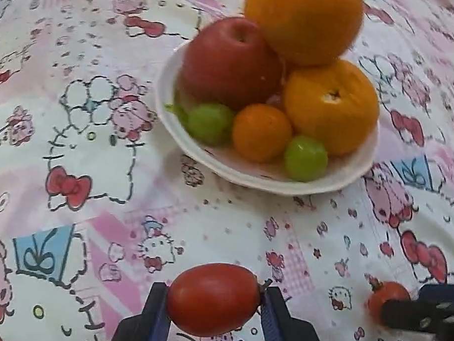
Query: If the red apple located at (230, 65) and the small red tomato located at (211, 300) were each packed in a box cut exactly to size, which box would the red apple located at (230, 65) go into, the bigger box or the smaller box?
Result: the bigger box
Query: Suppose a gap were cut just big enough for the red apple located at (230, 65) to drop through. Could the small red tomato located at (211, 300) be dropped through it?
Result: yes
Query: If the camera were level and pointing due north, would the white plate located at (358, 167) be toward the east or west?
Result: east
